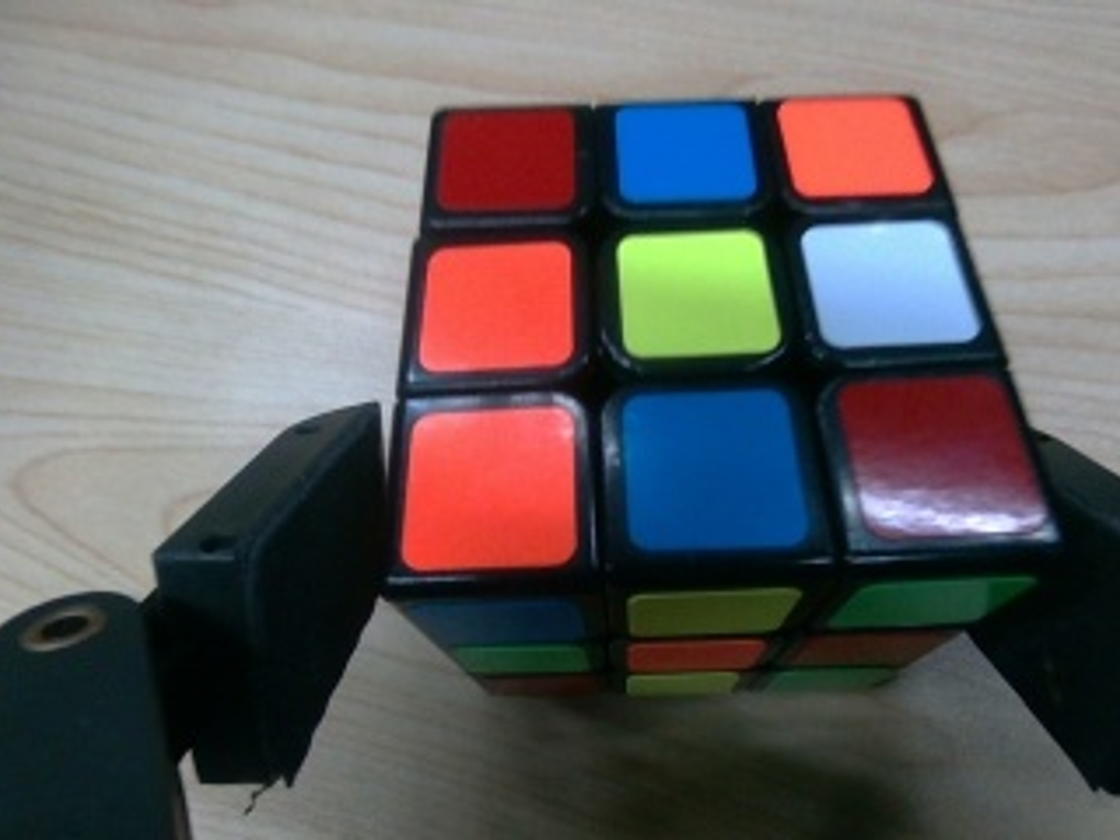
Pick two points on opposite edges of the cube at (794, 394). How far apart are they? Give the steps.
Physical size ≈ 5.0 cm
Endpoints: (405, 405), (1014, 388)
Apparent size = √((1014 - 405)² + (405 - 388)²) = 609 px
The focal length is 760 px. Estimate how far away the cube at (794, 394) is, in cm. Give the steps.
Depth = focal length · physical size / apparent size = 760 · 5.0 / 609 = 6.2 cm
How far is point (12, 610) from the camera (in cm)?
12.0
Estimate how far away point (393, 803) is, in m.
0.105
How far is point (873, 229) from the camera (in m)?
0.069
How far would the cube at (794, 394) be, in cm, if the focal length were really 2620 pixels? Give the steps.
Depth = focal length · physical size / apparent size = 2620 · 5.0 / 609 = 21.5 cm
